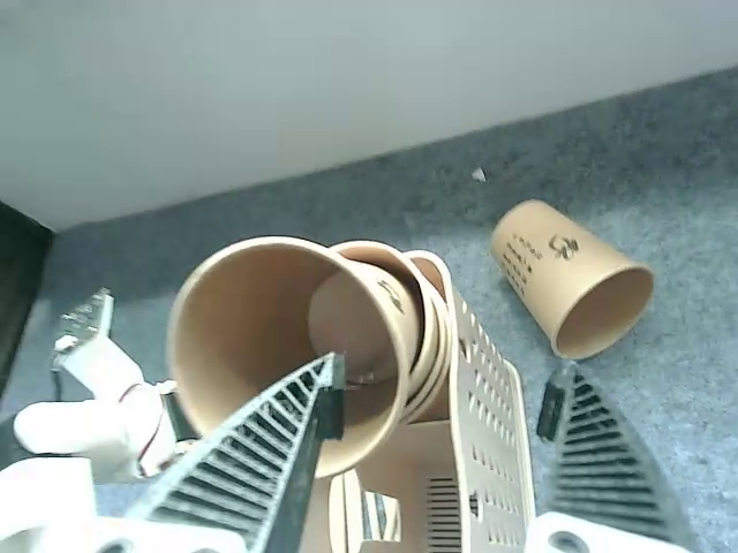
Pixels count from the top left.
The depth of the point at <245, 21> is 36.8 centimeters.
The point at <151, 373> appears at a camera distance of 50.9 centimeters.
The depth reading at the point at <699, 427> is 29.7 centimeters.
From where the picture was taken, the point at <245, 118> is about 46.0 centimeters away.
